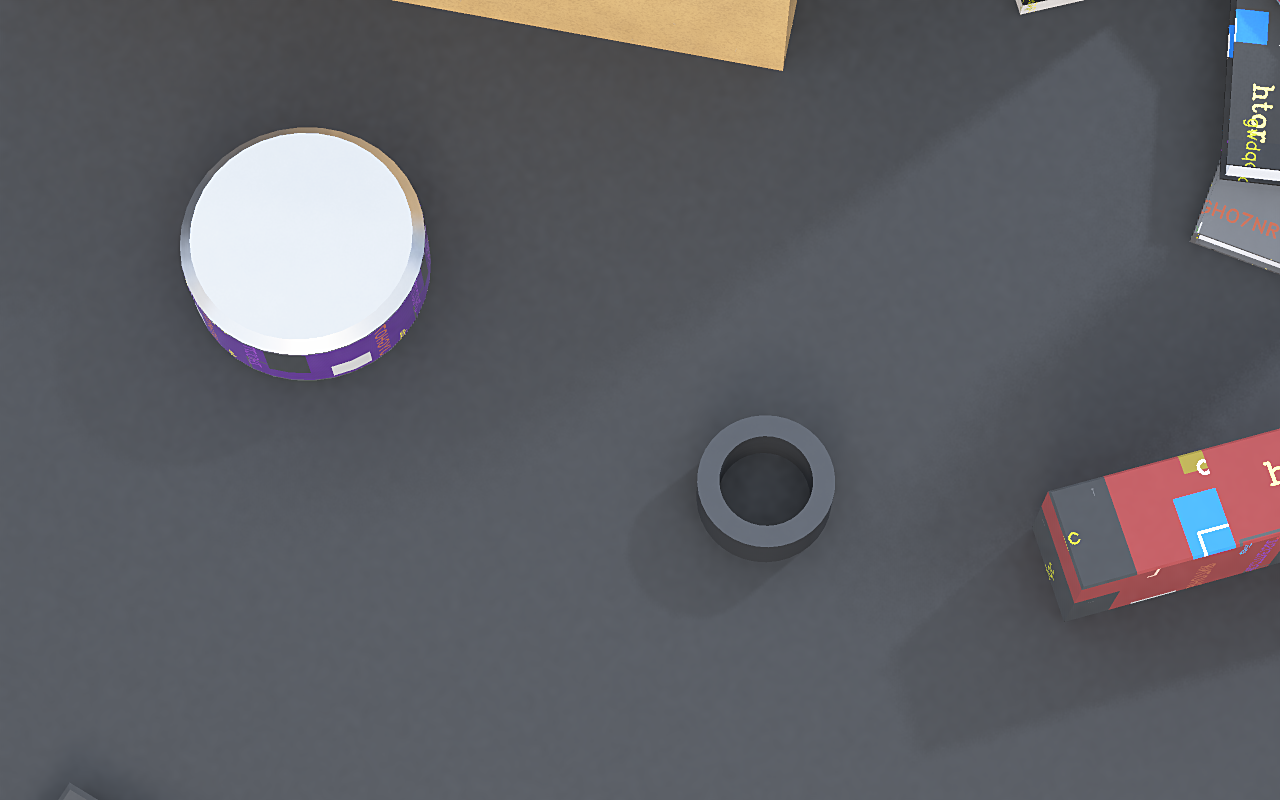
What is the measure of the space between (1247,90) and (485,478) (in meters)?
0.30

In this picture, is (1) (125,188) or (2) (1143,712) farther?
(1) (125,188)

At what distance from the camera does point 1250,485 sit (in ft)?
3.06

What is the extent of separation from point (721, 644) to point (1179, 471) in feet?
0.54

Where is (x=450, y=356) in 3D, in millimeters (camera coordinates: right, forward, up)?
(-67, 994, 15)

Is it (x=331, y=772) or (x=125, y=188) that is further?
(x=125, y=188)

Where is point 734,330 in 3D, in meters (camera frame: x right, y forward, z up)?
(0.033, 0.997, 0.025)

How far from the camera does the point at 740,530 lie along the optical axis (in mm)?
953

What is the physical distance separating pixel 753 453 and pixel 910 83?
0.505 feet

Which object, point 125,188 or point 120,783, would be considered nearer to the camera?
point 120,783

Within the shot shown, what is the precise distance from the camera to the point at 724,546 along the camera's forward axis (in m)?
0.97

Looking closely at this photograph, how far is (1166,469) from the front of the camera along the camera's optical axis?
0.93m

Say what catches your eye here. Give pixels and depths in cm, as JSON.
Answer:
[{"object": "can", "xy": [306, 253], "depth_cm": 97.0}]

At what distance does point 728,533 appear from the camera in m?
0.95

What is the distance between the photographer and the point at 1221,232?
998 millimetres

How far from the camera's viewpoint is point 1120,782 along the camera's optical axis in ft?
3.10

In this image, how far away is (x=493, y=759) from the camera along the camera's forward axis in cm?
94.8
